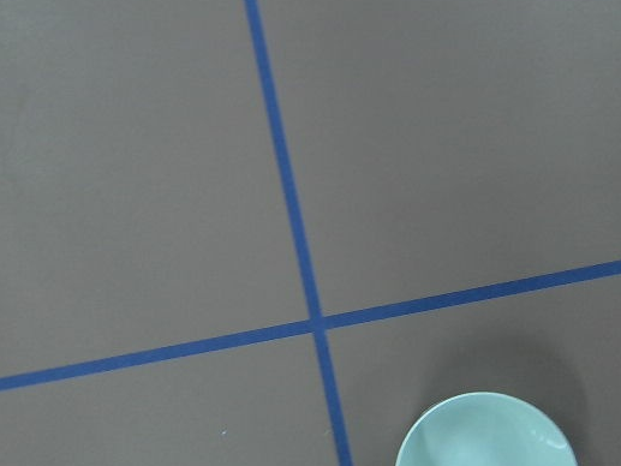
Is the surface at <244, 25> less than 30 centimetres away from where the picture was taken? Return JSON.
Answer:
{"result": false}
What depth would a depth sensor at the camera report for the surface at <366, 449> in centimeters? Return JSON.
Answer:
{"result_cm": 41.0}
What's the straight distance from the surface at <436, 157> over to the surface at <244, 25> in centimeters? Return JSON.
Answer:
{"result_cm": 17.9}
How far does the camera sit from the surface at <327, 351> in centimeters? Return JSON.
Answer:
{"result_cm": 41.5}
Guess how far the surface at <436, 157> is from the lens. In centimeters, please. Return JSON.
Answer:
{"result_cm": 42.0}
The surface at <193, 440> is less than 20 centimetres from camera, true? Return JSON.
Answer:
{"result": false}
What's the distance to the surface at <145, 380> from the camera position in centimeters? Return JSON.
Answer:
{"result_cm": 41.9}
